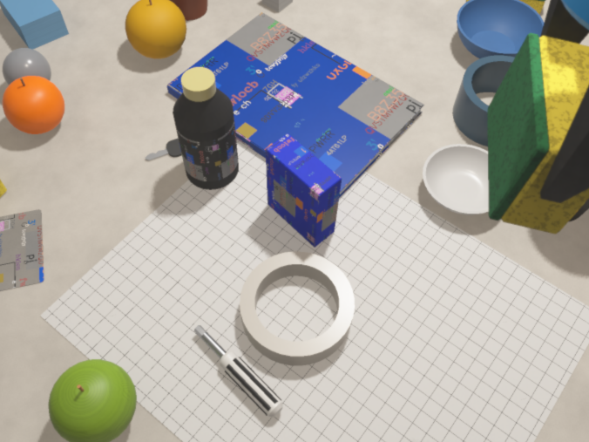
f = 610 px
Let me check the distance from the card at column 14, row 251 to the sponge at column 535, row 130. Answer in inches. Number only.
Answer:
19.7
What's the as-the-crow-flies distance from the bowl at column 496, row 25 to the point at column 208, row 60 in inches? Number only.
Answer:
14.3
Relative to the camera, is the card at column 14, row 251 nearer than the bowl at column 496, row 25? Reply YES or NO.
Answer:
YES
More than 10 inches between the camera and the point at column 208, row 60? Reply YES or NO.
Answer:
YES
How much extra distance from the camera does the point at column 23, row 99 have compared with the point at column 587, row 127 in inches? Number only.
Answer:
15.2
What is the depth value of the sponge at column 535, row 130 in inches? Number only.
Answer:
11.2
Report the depth value at the point at column 32, row 24. Answer in inches. Number only.
Answer:
28.5
